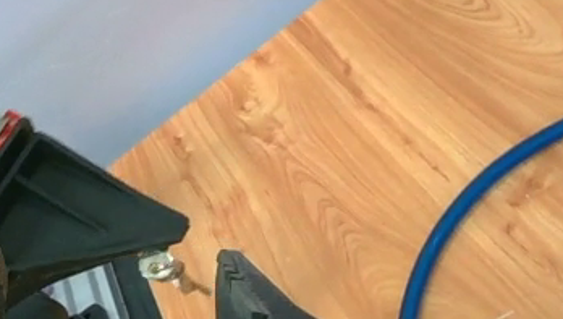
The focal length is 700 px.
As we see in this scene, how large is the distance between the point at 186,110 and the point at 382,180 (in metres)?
0.254

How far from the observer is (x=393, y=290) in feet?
1.680

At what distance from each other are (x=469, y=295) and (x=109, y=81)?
43.3 cm

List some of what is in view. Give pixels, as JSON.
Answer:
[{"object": "key", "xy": [162, 267]}]

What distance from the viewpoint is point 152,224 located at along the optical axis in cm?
30.8

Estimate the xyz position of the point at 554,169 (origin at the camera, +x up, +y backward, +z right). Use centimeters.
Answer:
(-0.7, -51.5, 17.9)

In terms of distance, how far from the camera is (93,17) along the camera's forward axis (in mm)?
687

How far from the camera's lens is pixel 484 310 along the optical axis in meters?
0.476

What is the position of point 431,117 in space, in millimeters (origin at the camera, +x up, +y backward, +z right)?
(33, -589, 115)

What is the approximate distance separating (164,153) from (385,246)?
27.9 centimetres

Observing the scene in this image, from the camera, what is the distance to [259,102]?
69.6 cm

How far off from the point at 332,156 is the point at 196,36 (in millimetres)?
230

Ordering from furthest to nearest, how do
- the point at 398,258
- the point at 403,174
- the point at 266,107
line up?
1. the point at 266,107
2. the point at 403,174
3. the point at 398,258

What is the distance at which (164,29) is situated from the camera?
0.728 m

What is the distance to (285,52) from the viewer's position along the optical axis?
72.0 centimetres

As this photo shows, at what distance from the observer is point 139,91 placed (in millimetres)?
760

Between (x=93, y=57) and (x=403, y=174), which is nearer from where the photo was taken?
(x=403, y=174)

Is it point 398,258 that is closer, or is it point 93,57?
point 398,258
